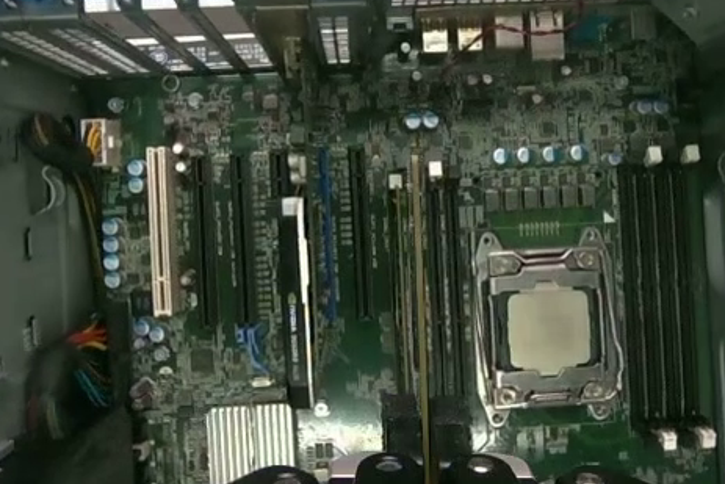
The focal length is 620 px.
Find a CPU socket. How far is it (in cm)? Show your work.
Pixel: (545, 326)
Edges: (541, 250), (552, 406)
Span in pixels = sqrt((552 - 541)^2 + (406 - 250)^2) = 156 px
Physical span: about 8.3 cm
Depth = focal length * physical span / span in pixels = 620 * 8.3 / 156 = 33.0 cm
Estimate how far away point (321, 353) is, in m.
0.271
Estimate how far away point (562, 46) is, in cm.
30.6
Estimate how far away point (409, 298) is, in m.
0.327
